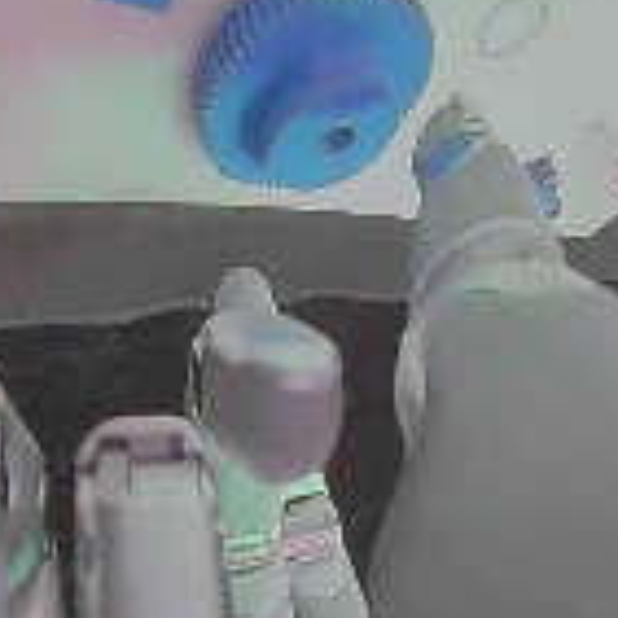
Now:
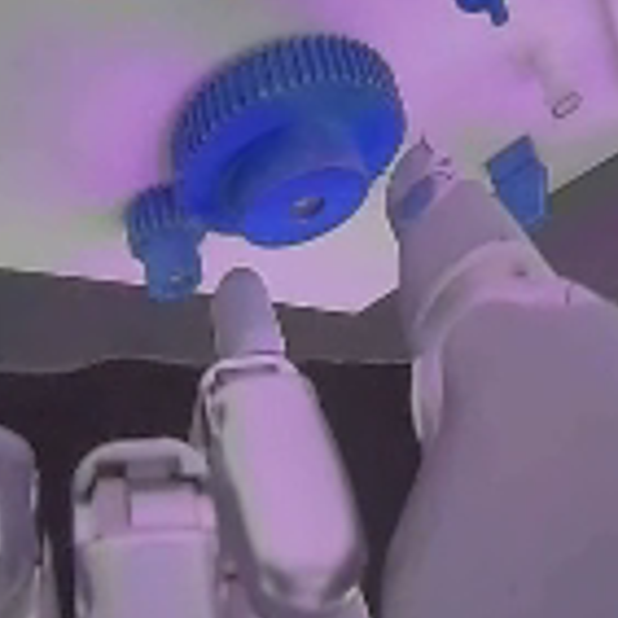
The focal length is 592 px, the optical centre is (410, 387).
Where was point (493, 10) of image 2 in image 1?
out of view
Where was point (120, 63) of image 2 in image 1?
[561, 83]
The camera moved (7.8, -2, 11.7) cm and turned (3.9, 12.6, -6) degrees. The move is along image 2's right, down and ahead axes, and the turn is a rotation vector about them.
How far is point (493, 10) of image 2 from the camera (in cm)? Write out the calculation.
Same point in image 1: out of view, so can't triangulate
Estimated depth ≈ 10.8 cm
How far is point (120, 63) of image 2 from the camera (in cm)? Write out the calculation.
Same point in image 1: (561, 83)
Lens distortion: too large to triangulate
Estimated depth ≈ 10.8 cm
